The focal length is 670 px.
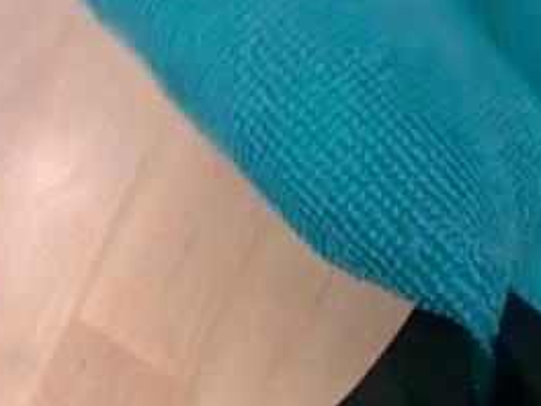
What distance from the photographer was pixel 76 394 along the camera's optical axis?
18.9 cm

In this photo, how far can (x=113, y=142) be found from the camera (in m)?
0.20

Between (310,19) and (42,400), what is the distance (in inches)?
5.52

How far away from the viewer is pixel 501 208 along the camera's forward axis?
0.311 feet

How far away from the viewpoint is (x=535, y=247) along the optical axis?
0.11 metres

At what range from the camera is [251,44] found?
0.340ft

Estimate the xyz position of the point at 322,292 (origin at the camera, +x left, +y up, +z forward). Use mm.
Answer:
(-13, -22, 162)

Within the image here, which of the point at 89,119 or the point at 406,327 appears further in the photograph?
the point at 89,119

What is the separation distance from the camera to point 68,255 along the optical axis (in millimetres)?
198

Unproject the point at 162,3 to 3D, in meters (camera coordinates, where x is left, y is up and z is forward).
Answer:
(0.016, 0.032, 0.113)

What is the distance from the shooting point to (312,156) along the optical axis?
96 millimetres

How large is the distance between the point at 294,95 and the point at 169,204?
9.3 centimetres

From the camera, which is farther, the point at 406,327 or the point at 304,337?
the point at 304,337

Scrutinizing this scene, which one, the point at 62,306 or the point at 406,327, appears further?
the point at 62,306

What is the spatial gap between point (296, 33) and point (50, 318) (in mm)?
129

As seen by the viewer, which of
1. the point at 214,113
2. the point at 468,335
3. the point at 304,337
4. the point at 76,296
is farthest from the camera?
the point at 76,296

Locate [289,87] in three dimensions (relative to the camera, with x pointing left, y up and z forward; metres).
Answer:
(-0.003, 0.017, 0.100)

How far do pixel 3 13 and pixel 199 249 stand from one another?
10.5 cm

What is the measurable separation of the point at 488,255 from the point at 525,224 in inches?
0.72

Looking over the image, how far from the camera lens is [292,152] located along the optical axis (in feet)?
0.32

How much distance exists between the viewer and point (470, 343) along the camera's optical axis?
3.26 inches

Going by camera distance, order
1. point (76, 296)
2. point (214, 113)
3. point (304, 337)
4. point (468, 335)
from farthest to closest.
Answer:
point (76, 296) > point (304, 337) > point (214, 113) > point (468, 335)

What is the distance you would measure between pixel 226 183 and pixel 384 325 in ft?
0.18
